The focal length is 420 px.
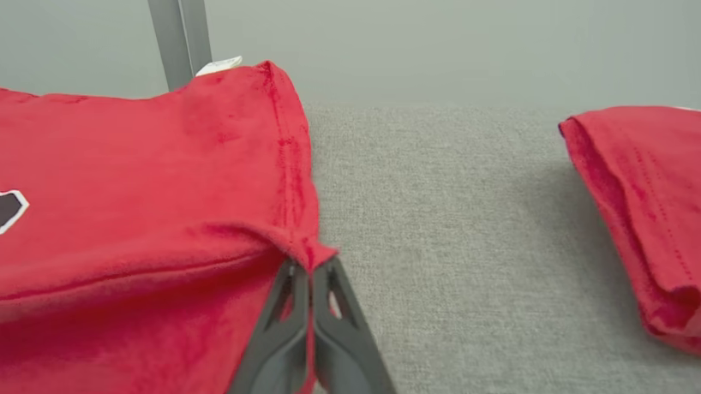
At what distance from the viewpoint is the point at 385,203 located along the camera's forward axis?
0.215 m

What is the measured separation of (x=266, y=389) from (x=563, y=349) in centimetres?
12.9

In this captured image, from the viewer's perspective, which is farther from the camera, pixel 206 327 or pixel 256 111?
pixel 256 111

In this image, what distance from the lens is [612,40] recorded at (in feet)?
1.941

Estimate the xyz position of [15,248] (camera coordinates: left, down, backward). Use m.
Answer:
(0.139, 0.021, -0.158)

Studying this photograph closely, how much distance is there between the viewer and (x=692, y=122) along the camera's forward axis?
0.682 feet

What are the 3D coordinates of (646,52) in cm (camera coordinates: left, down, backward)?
(-38.1, -18.6, -60.1)

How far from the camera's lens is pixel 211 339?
132 mm

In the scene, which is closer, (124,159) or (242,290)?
(242,290)

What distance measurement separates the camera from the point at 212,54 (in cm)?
58.7

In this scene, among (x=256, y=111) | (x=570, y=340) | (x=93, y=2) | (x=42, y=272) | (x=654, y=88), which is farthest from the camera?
(x=654, y=88)

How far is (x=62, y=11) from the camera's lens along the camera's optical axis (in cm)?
55.1

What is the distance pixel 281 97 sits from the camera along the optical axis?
0.264 meters

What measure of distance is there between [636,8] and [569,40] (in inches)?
3.09

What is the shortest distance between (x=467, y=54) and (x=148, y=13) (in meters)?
0.431

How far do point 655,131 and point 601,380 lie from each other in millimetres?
111

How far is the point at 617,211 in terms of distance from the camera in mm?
175

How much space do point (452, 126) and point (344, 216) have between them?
0.130 meters

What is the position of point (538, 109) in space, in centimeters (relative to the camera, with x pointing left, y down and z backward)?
(-13.5, -6.3, -33.0)

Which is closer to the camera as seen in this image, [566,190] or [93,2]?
[566,190]

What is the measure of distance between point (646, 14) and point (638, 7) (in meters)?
0.016

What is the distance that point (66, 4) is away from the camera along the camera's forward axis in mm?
546

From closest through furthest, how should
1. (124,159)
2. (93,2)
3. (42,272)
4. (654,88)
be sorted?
(42,272)
(124,159)
(93,2)
(654,88)
